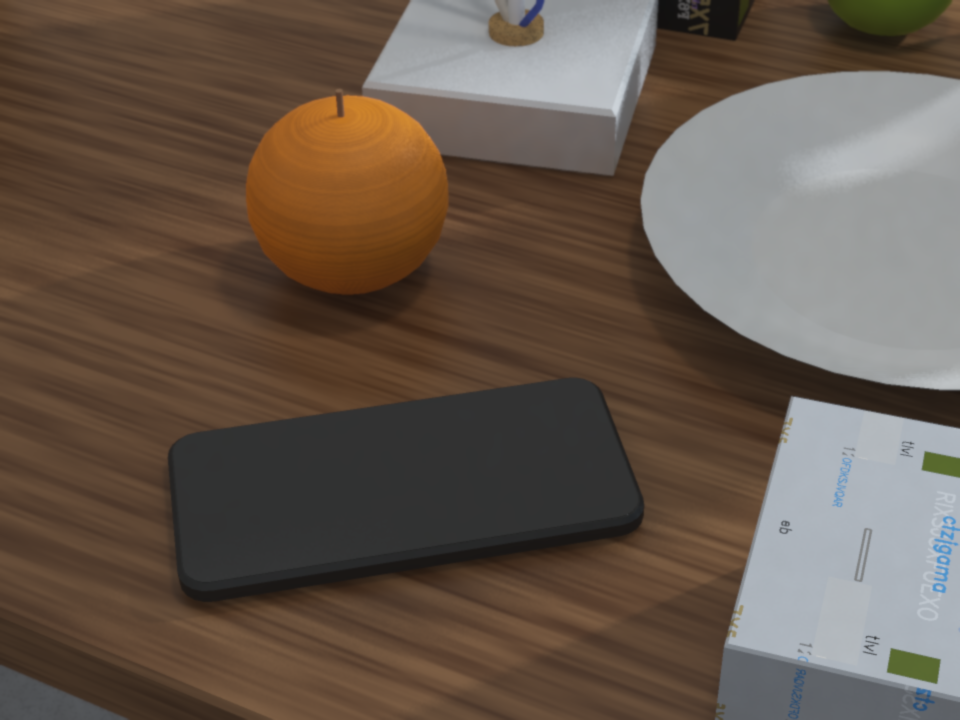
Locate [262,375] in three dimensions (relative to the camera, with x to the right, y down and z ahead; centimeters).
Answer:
(-7.6, 0.5, 58.1)

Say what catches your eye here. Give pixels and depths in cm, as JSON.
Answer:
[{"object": "phone", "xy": [398, 488], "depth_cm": 52.6}]

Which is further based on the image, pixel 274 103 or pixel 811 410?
pixel 274 103

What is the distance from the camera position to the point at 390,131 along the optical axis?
0.581 m

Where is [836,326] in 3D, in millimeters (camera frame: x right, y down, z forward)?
(126, -12, 590)

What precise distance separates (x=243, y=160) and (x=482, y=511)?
23.1 cm

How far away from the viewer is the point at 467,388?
574 millimetres

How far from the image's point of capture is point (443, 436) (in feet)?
1.785

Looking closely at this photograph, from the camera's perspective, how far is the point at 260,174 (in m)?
0.583

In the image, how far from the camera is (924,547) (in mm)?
425

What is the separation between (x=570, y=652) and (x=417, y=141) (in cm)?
19.7

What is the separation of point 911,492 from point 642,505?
103 mm

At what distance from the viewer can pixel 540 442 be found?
0.541 metres

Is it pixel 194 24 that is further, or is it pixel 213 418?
pixel 194 24

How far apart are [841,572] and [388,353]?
217 mm

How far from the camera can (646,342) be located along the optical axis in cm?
59.1

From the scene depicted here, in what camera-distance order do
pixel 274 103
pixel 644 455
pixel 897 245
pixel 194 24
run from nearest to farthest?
pixel 644 455, pixel 897 245, pixel 274 103, pixel 194 24

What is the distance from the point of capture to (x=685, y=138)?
650mm
